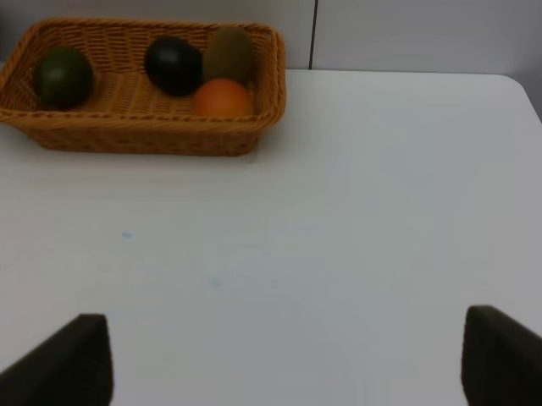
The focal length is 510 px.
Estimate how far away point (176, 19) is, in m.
0.659
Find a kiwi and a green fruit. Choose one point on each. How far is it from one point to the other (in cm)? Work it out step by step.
Kiwi: at (229, 54), depth ≈ 60.0 cm
Green fruit: at (63, 72), depth ≈ 56.8 cm
Difference across the image ≈ 18.0 cm
Depth difference = 60.0 - 56.8 = 3.2 cm
Distance = √(difference across the image² + depth difference²) = √(18.0² + 3.2²) = 18.3 cm
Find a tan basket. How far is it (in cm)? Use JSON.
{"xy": [129, 117], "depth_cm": 51.3}
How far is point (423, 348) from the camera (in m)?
0.416
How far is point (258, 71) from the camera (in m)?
0.652
